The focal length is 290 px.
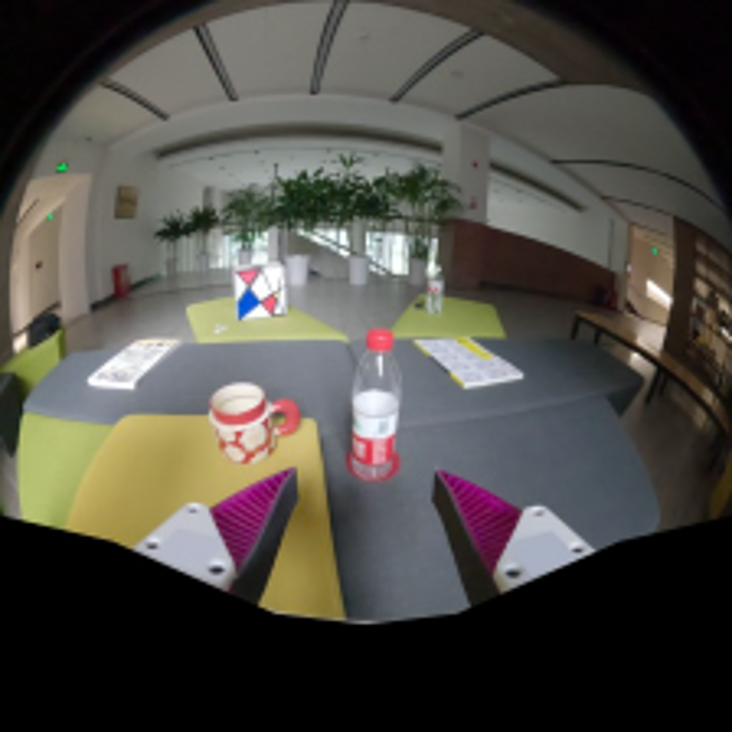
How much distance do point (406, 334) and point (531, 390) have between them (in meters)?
0.502

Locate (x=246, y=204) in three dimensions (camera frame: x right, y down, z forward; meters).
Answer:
(-2.590, -3.477, 5.065)

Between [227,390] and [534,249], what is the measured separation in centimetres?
615.0

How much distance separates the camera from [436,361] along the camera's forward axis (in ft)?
2.782

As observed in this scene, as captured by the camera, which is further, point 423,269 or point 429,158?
point 429,158

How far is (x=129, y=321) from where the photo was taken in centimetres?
259.5

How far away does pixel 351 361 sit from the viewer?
2.676 feet

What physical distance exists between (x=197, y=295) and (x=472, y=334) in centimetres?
403.8

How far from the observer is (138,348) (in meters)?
0.778

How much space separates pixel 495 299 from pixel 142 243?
7227 mm

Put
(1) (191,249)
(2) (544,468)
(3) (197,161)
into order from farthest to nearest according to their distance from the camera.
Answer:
(1) (191,249)
(3) (197,161)
(2) (544,468)

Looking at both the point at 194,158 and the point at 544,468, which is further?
the point at 194,158

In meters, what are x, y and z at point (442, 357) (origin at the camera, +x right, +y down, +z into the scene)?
(0.230, -0.022, 0.844)

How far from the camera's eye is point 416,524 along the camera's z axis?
1.130 ft

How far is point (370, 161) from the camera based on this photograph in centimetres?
595.7

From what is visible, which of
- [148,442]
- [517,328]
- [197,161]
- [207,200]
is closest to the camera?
[148,442]

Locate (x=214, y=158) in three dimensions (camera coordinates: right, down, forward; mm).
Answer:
(-3703, -5015, 4725)

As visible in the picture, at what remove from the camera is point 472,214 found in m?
3.997

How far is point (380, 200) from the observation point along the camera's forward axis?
11.808 feet

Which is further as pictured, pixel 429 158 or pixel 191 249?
pixel 191 249

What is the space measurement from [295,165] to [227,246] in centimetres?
296.2

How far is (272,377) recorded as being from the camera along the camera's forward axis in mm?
696

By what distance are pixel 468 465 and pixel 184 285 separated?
5657mm
